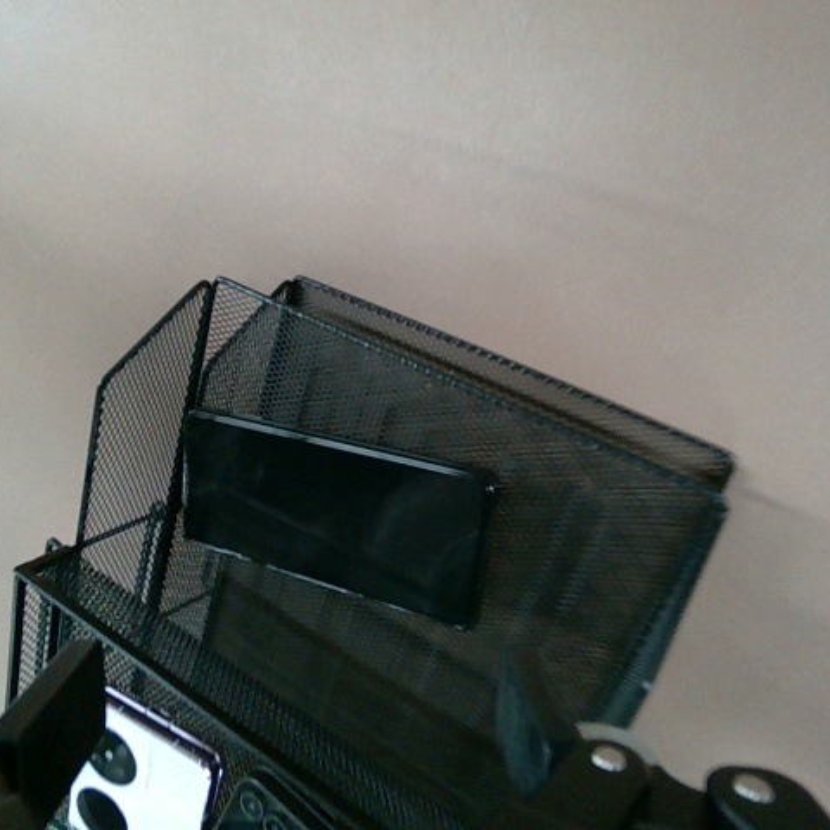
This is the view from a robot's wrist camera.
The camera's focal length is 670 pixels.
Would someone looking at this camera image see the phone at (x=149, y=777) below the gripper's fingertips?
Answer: Yes
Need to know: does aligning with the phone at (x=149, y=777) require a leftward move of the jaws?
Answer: Yes
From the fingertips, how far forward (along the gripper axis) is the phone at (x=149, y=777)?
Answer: 126 millimeters
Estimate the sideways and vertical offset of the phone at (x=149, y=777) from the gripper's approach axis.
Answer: Left by 80 millimeters, then down by 119 millimeters
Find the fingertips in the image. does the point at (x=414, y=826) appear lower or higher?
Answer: Lower
